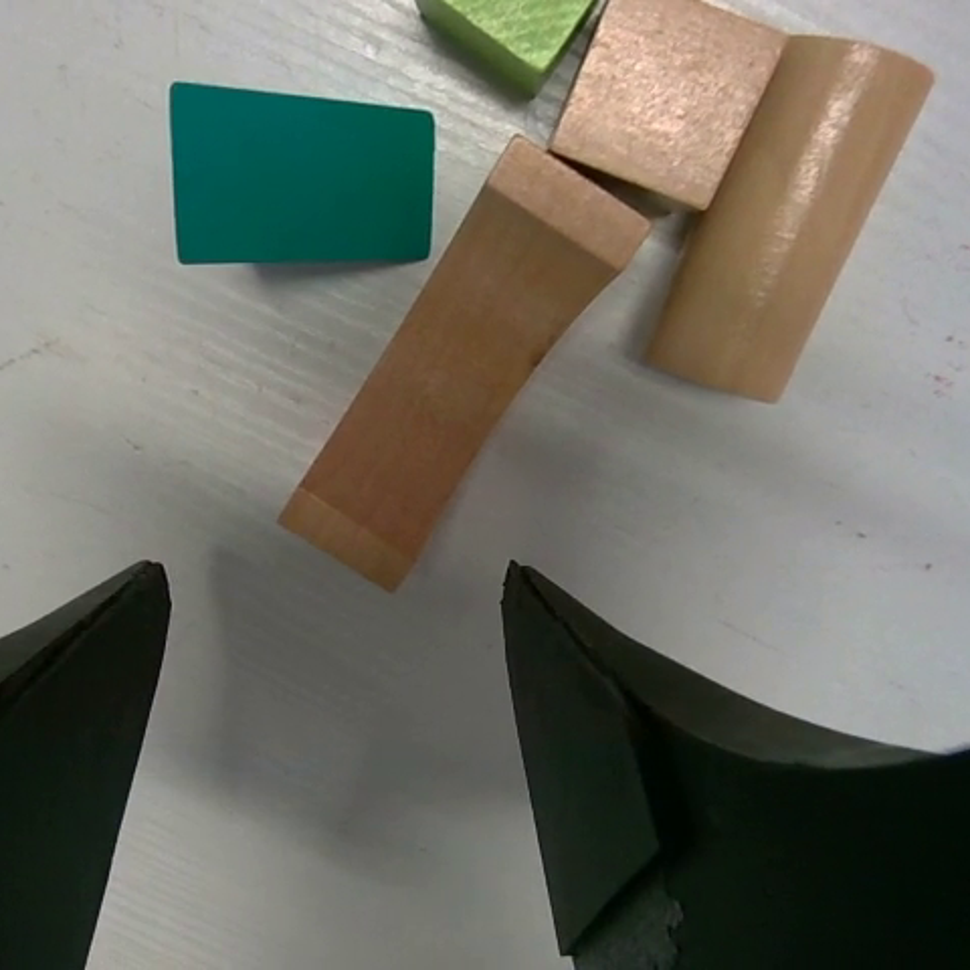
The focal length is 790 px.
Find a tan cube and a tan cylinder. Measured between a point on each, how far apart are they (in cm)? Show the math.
Tan cube: pixel (675, 71), depth ≈ 11.0 cm
Tan cylinder: pixel (768, 247), depth ≈ 11.7 cm
Gap in the image plane ≈ 2.8 cm
Depth gap = 11.7 - 11.0 = 0.7 cm
Straight-line distance = √(gap in the image plane² + depth gap²) = √(2.8² + 0.7²) = 2.9 cm
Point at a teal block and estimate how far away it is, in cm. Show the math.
Position in the image: (283, 176)
Edge pixels: (174, 173), (433, 173)
Apparent size = 433 - 174 = 259 px
True size ≈ 4.6 cm
Depth = focal length × true size / apparent size = 790 × 4.6 / 259 = 14.0 cm
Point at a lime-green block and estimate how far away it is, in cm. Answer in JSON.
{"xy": [518, 39], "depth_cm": 11.1}
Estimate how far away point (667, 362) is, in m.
0.128
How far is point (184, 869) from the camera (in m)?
0.206
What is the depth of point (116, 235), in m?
0.154
